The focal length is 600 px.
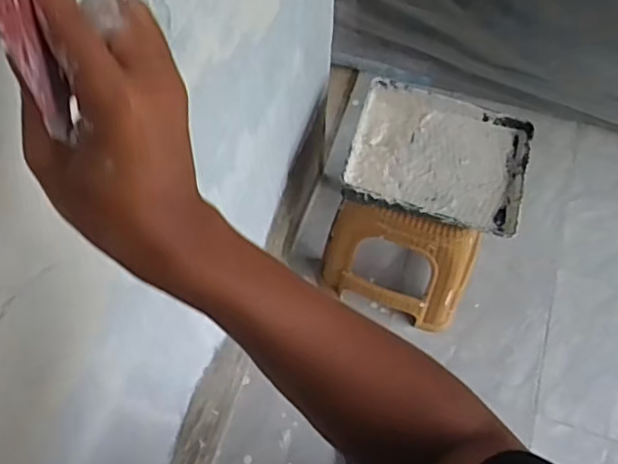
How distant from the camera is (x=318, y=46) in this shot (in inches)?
44.28

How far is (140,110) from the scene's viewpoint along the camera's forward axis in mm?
257

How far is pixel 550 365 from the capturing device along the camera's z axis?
152.9 cm

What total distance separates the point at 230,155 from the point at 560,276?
116.0 centimetres

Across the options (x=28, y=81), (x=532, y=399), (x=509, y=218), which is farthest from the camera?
(x=532, y=399)

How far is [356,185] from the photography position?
1.18 m

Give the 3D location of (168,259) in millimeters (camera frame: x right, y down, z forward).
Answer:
(-70, 14, 301)

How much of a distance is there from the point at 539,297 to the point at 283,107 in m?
0.95

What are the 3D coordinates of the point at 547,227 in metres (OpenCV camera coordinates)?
(0.664, -0.014, 1.660)

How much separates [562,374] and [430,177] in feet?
2.25

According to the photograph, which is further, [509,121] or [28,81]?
[509,121]

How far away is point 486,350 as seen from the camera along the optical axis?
1553mm

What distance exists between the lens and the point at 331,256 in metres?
1.50

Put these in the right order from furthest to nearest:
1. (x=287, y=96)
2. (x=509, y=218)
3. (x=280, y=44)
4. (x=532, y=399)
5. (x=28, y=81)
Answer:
(x=532, y=399) → (x=509, y=218) → (x=287, y=96) → (x=280, y=44) → (x=28, y=81)

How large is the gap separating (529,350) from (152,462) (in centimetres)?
101.7

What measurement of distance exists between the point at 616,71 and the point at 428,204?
0.66 m

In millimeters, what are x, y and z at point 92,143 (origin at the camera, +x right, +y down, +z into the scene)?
(-93, -38, 256)

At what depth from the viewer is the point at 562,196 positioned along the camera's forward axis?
168.7 cm

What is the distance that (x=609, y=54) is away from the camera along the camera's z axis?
1.39 m

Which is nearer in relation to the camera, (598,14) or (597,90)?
(598,14)

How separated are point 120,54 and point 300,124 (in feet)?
3.11

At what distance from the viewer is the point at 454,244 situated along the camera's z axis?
1.20m

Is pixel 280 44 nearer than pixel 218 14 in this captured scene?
No
